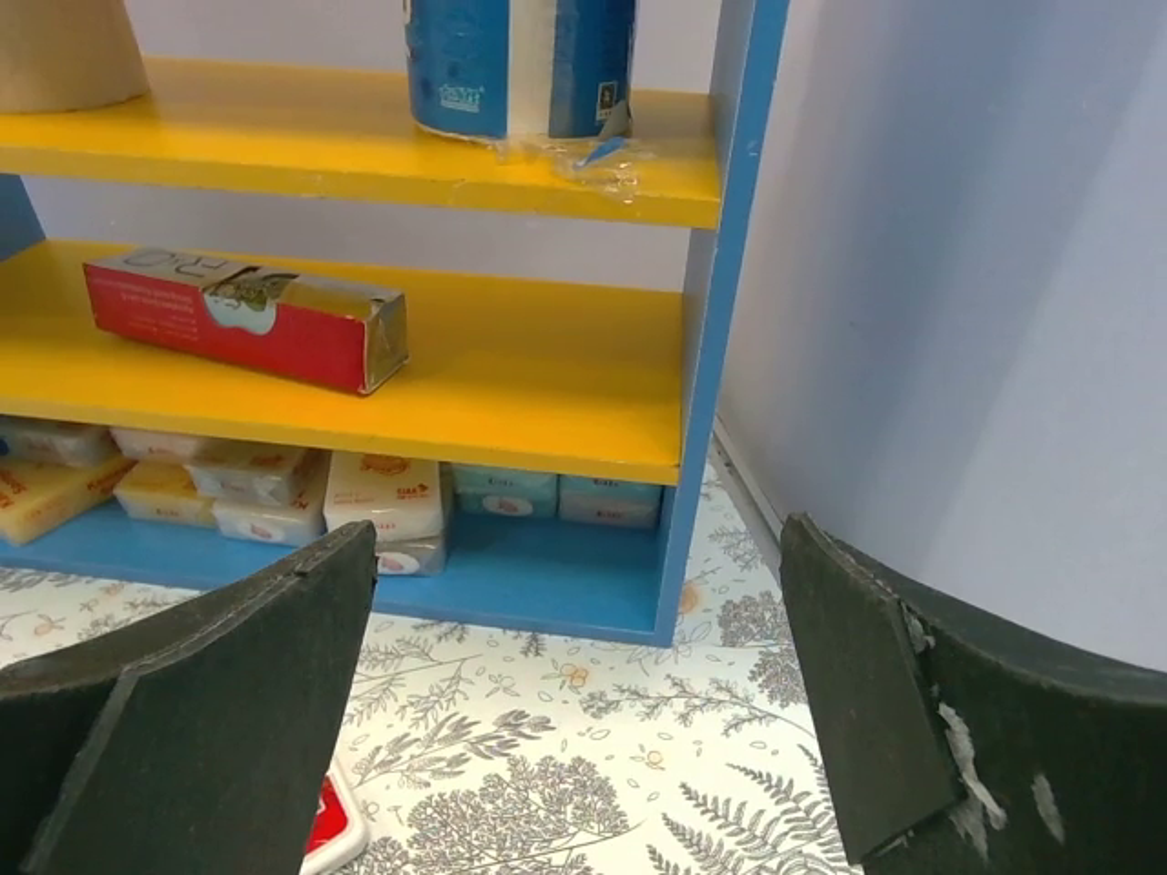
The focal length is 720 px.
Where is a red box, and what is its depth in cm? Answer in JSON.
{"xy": [330, 332], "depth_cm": 37.7}
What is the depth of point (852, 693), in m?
0.11
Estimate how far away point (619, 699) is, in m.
0.41
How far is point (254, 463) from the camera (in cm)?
45.7
